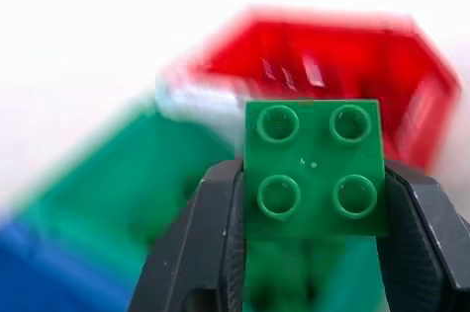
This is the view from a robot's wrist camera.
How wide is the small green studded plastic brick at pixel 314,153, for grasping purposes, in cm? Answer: Looks like 3.0 centimetres.
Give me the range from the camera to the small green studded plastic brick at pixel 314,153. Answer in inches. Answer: I'd say 3.4 inches.
